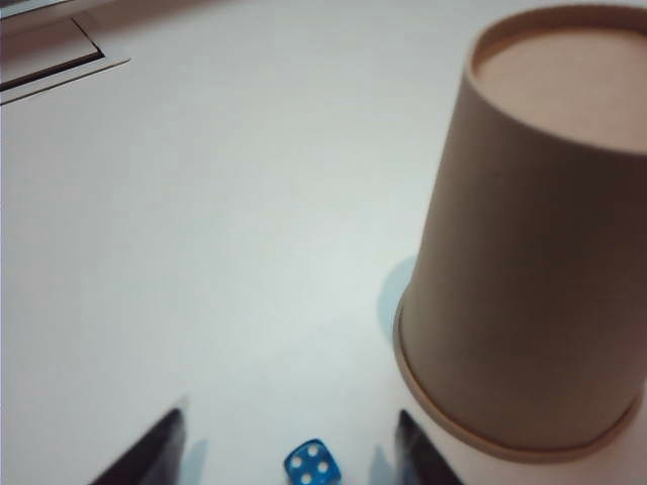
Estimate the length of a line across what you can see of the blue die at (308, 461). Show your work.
Actual span ≈ 1.3 cm
Edge pixels: (284, 461), (335, 461)
Span in pixels = 335 - 284 = 51 px
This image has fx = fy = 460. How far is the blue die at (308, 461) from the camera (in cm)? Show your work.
Depth = focal length × actual span / span in pixels = 460 × 1.3 / 51 = 11.7 cm
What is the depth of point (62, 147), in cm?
24.1
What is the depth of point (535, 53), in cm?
9.1
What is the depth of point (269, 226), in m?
0.191
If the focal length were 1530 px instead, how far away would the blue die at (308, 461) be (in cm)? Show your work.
Depth = focal length × actual span / span in pixels = 1530 × 1.3 / 51 = 39.0 cm
